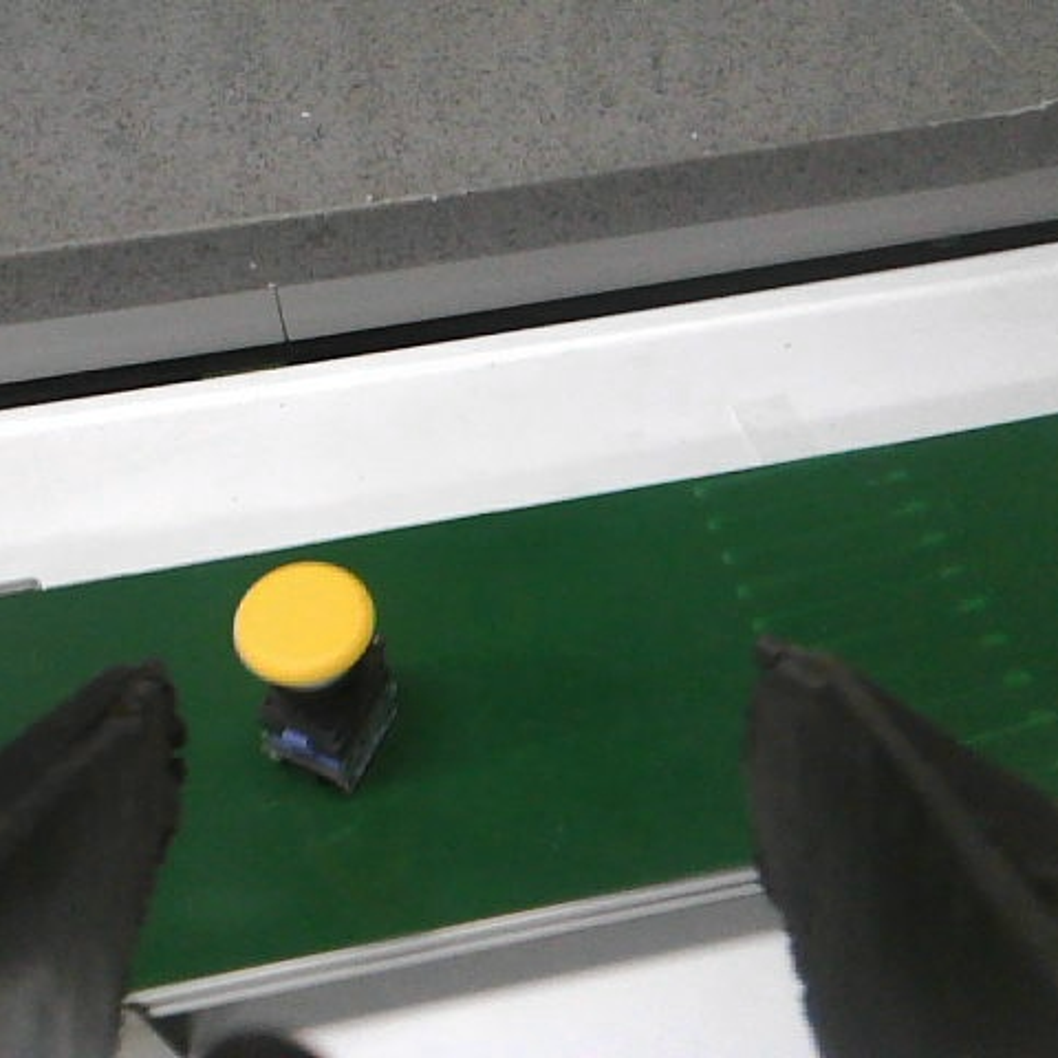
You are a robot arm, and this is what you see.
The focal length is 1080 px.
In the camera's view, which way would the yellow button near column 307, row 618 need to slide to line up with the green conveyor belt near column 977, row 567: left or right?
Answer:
right
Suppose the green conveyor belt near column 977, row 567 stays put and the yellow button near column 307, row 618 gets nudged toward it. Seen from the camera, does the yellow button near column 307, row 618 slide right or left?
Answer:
right
